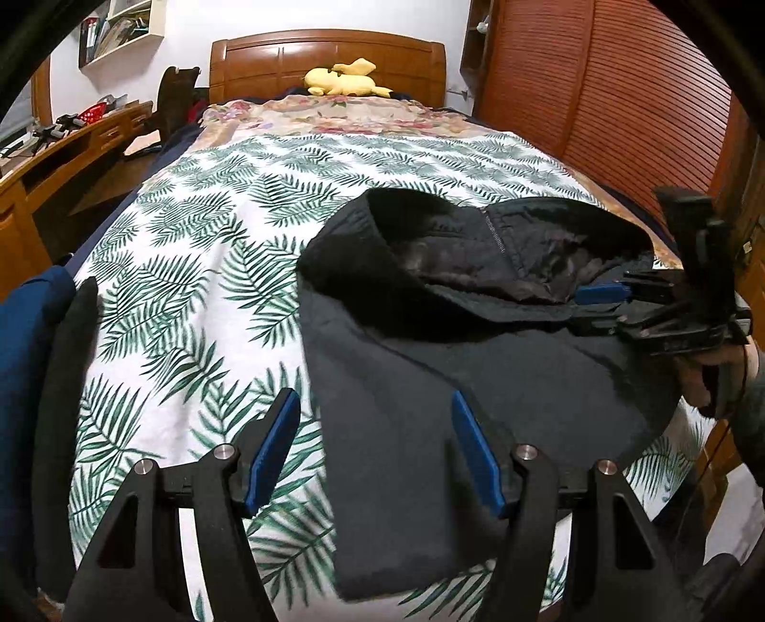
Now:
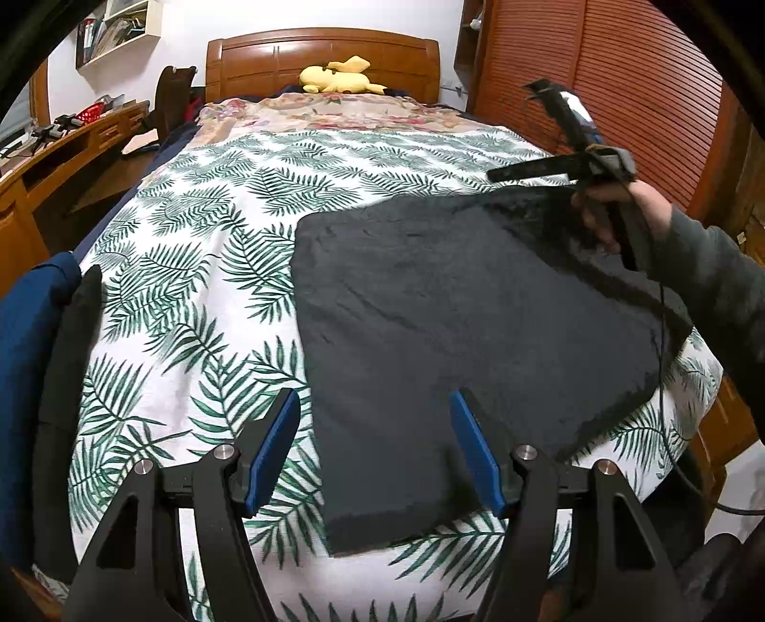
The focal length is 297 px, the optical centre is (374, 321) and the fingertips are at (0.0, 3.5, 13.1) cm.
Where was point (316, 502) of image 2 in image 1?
[324, 546]
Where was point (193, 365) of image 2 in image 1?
[192, 394]
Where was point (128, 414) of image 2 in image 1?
[126, 445]
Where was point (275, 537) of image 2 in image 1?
[283, 579]
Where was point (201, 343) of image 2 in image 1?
[200, 369]
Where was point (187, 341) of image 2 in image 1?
[185, 368]
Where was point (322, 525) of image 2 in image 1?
[331, 569]
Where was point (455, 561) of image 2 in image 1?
[465, 598]
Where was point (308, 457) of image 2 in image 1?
[314, 497]
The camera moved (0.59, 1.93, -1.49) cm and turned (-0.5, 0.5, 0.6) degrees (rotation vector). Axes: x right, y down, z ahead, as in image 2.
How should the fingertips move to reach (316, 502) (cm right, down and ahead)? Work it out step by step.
Same point in image 1: (324, 546)
Lens distortion: too large to triangulate
Depth ~ 14.2 cm
Right of the camera ~ -3.3 cm
Down from the camera ~ 10.2 cm
Offset = (right, down, depth) - fingertips = (-3.3, 10.2, 14.2) - (0.0, 3.5, 13.1) = (-3.3, 6.7, 1.1) cm
Would closing now pinch that exact spot? no
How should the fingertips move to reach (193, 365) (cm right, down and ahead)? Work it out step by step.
Same point in image 1: (192, 394)
Lens distortion: too large to triangulate
Depth ~ 20.2 cm
Right of the camera ~ -14.4 cm
Down from the camera ~ 3.5 cm
Offset = (right, down, depth) - fingertips = (-14.4, 3.5, 20.2) - (0.0, 3.5, 13.1) = (-14.4, 0.0, 7.1) cm
Would closing now pinch that exact spot? no
